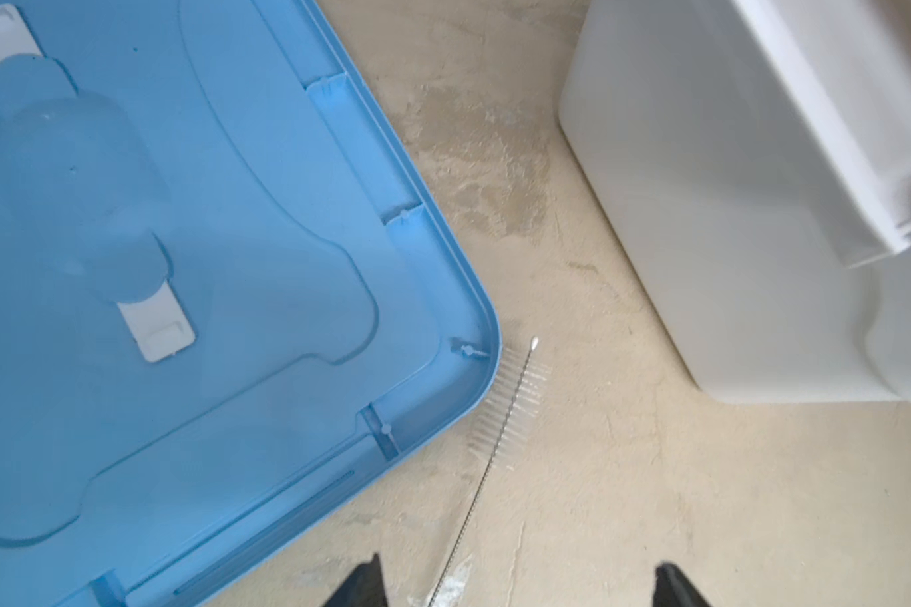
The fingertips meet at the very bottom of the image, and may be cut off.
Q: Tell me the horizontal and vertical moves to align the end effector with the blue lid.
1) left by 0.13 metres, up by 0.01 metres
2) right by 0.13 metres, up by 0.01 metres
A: 1)
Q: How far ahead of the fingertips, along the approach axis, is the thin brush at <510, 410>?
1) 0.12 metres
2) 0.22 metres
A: 1)
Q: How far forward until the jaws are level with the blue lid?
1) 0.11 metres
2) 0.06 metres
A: 1)
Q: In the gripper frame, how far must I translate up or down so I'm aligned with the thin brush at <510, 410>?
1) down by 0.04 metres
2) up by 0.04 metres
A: 1)
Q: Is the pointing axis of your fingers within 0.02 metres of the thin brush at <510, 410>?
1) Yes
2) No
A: 2)
